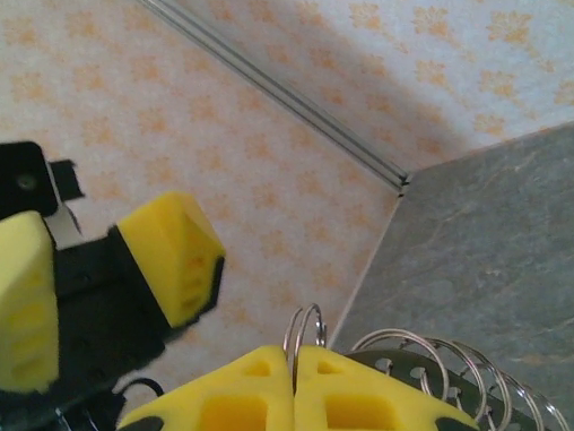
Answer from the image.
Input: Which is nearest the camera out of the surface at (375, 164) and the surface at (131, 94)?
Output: the surface at (131, 94)
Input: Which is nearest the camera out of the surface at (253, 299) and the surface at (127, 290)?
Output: the surface at (127, 290)
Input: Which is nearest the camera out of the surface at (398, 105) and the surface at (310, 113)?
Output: the surface at (398, 105)
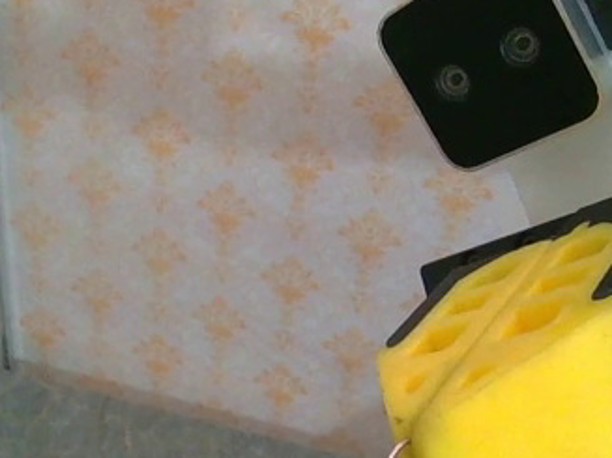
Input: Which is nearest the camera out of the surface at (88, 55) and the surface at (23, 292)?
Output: the surface at (88, 55)
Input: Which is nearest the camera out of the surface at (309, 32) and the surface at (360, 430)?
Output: the surface at (309, 32)
